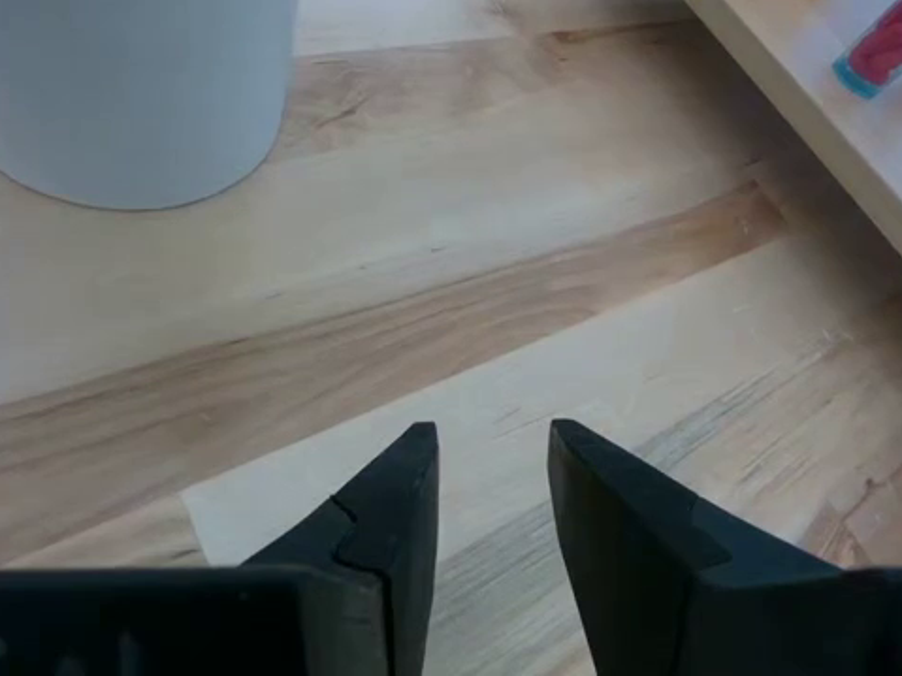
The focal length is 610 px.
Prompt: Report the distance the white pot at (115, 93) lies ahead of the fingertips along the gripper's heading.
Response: ~4.4 cm

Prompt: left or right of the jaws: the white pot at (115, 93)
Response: left

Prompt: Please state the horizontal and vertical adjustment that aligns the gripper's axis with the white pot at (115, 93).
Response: left: 7.9 cm, then up: 6.1 cm

